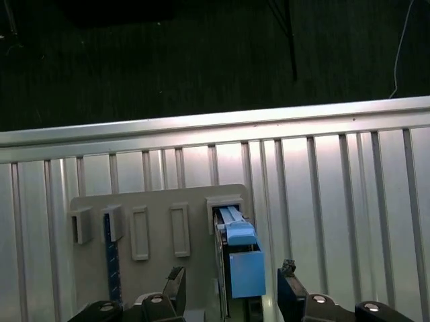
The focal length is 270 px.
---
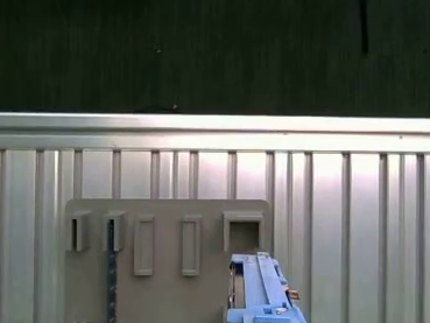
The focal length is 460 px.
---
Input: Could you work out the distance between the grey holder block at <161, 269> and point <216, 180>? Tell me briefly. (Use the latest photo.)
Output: I get 105 millimetres.
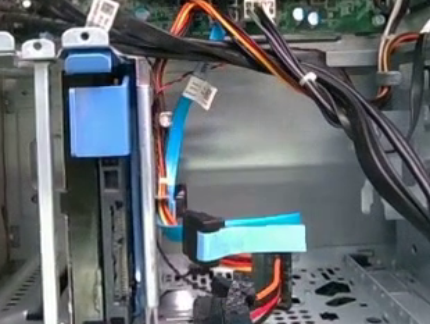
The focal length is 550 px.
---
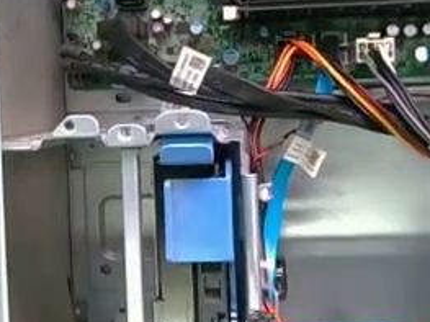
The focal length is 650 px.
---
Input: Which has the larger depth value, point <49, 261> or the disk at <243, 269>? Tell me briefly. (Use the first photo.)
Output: Point <49, 261> is more distant.
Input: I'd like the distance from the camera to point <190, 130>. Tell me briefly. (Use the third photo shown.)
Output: It's roughly 363 millimetres from the lens.
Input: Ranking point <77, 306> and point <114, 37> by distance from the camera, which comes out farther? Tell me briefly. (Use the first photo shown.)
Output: My answer is point <114, 37>.
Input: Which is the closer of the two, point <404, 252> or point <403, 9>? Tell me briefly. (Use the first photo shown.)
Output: point <404, 252>
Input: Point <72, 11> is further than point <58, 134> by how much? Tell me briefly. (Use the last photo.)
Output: It's 132 millimetres farther away.
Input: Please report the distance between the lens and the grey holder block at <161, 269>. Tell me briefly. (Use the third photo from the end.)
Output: Around 462 millimetres.
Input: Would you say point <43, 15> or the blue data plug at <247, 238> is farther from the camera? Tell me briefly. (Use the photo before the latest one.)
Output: Looks like point <43, 15>.
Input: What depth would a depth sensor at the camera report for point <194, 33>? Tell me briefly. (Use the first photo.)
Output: Close to 1124 millimetres.
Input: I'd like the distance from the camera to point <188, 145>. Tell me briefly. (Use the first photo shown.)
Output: Roughly 319 millimetres from the viewpoint.
